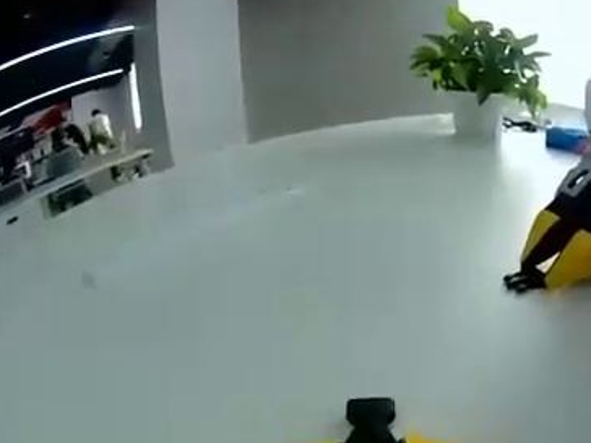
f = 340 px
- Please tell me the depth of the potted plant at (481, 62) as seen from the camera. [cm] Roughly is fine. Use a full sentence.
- Looking through the camera, the potted plant at (481, 62) is about 67cm away.
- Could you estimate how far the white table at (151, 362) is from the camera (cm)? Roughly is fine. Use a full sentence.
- The depth of the white table at (151, 362) is 18cm.
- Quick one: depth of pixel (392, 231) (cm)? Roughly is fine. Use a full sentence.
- Measured from the camera, pixel (392, 231) is 30cm away.
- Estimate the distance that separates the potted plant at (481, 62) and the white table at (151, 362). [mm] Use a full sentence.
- A straight line from the potted plant at (481, 62) to the white table at (151, 362) would be 843mm long.
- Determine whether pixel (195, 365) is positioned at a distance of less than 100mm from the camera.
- Nope
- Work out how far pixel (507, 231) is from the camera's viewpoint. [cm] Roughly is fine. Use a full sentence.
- Pixel (507, 231) has a depth from the camera of 27cm.
